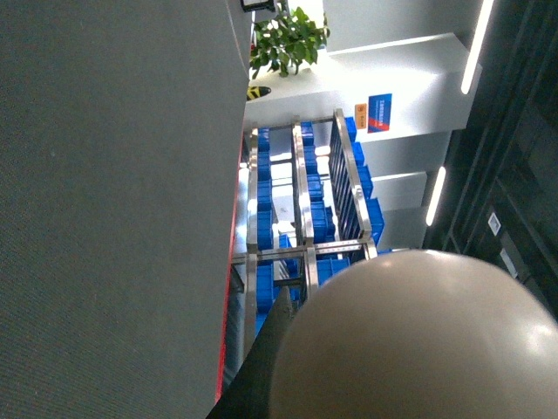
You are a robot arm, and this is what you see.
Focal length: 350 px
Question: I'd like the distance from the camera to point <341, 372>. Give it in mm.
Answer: 72 millimetres

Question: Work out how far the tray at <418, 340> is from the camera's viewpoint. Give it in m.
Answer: 0.071 metres

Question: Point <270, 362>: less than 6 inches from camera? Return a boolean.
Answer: true

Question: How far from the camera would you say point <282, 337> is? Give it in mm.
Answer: 95 millimetres

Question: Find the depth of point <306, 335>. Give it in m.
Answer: 0.083 metres

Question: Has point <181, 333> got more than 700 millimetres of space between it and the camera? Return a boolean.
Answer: false

